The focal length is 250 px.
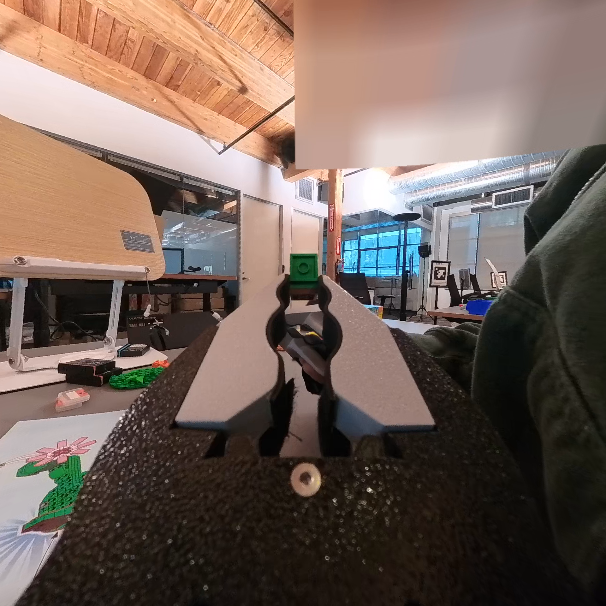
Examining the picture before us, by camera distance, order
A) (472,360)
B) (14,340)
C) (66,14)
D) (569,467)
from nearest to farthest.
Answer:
(569,467)
(472,360)
(14,340)
(66,14)

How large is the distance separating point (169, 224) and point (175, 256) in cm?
158.8

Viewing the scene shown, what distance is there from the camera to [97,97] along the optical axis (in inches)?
119.48

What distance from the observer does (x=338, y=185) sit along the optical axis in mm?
4220

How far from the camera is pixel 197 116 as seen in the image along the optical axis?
3736mm

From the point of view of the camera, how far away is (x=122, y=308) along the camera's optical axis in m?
2.27

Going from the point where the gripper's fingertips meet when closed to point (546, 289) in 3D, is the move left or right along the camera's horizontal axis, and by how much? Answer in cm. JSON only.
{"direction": "right", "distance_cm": 13.4}

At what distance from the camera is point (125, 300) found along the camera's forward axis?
2.29 metres

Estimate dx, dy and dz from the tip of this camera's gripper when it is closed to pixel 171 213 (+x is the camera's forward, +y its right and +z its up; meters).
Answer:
(3.604, -1.942, 1.302)

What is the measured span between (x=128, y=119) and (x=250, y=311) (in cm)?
452.7

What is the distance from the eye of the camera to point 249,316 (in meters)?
0.10

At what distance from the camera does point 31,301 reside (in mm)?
1416

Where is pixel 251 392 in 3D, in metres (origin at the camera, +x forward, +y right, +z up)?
(0.071, -0.014, -0.025)

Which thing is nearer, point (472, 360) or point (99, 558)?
point (99, 558)

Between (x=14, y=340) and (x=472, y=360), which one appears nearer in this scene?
(x=472, y=360)

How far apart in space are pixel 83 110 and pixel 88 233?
155.44 inches

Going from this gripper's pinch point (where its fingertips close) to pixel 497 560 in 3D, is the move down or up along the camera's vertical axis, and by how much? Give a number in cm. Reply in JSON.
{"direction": "down", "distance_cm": 5.6}

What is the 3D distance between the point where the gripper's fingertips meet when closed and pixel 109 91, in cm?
447.9

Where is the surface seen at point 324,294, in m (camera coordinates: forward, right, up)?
(0.117, 0.010, 0.004)

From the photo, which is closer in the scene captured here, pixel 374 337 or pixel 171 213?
pixel 374 337

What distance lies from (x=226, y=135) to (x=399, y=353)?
16.225ft

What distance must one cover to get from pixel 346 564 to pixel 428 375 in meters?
0.05

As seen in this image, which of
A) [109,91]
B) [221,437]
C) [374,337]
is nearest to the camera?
[221,437]

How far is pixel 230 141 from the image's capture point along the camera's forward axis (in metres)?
4.10

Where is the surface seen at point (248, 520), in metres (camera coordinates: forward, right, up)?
(0.044, -0.009, -0.038)

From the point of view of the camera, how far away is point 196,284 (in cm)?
184.9

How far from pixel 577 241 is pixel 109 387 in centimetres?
47.5
